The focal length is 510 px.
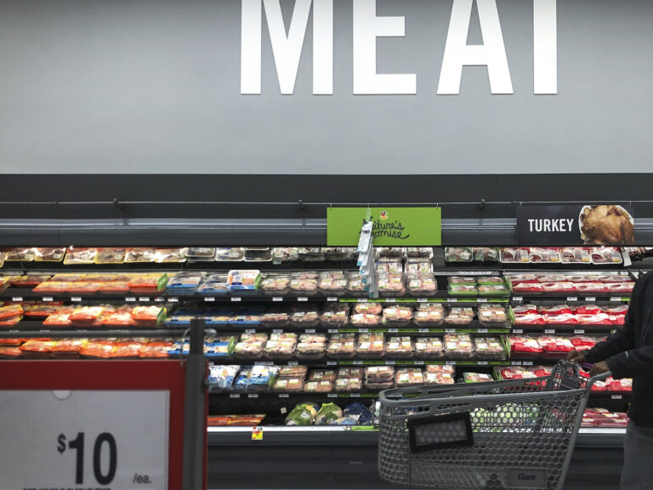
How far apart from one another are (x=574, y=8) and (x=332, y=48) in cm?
222

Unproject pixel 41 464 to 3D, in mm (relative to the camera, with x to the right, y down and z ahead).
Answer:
(-879, 681, 1658)

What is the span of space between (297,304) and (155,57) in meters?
2.60

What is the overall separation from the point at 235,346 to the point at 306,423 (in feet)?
2.77

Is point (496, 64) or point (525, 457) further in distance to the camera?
point (496, 64)

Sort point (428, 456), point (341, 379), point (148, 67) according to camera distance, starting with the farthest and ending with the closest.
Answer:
point (148, 67) → point (341, 379) → point (428, 456)

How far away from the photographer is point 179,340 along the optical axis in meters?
4.26

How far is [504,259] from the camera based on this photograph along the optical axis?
4.28m

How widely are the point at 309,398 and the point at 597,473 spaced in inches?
83.0

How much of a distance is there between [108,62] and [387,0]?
2596 mm

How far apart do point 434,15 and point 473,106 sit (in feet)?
2.93

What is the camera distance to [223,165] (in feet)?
15.3

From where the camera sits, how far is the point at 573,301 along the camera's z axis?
13.9 feet

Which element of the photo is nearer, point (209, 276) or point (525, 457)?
point (525, 457)

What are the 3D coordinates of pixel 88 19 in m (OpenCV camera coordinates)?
(-2.16, -2.05, 4.85)

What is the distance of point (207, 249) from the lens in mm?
4457

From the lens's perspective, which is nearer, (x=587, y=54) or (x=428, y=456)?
(x=428, y=456)

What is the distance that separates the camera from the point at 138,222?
4.38 metres

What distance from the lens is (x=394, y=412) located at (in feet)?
8.06

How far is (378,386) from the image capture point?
3.90m

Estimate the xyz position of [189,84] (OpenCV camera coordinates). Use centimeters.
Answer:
(-123, -145, 474)

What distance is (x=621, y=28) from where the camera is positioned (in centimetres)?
442

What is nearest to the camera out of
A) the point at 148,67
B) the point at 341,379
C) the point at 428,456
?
the point at 428,456
